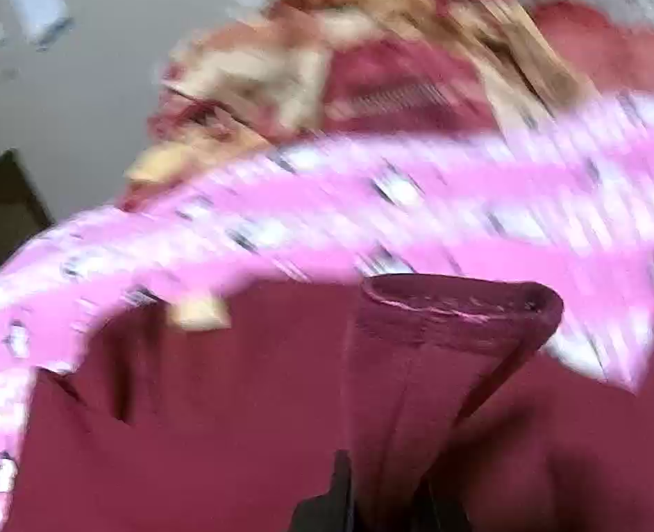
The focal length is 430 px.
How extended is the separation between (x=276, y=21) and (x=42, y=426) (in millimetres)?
674

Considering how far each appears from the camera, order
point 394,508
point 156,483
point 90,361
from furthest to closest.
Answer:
point 90,361
point 156,483
point 394,508

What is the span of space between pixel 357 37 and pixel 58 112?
49.75 inches

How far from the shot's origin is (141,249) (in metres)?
0.372

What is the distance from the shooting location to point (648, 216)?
0.256 meters

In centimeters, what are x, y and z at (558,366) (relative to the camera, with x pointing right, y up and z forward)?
(11.9, -4.8, 19.1)

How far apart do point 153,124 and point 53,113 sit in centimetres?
100.5

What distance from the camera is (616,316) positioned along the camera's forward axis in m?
0.205

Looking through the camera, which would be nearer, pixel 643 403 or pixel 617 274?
pixel 643 403

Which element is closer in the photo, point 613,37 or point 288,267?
point 288,267

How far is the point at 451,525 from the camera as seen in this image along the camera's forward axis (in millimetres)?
71

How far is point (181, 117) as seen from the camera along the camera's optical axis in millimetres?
623

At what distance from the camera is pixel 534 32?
61.5 cm

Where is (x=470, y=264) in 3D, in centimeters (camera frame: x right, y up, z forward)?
(8.8, 0.3, 25.5)

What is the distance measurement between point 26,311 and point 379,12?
2.282 feet

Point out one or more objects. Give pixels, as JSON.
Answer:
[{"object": "cuffed sleeve", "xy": [450, 332]}]

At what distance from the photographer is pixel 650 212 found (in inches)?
10.11

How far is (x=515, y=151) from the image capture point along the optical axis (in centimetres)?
38.7
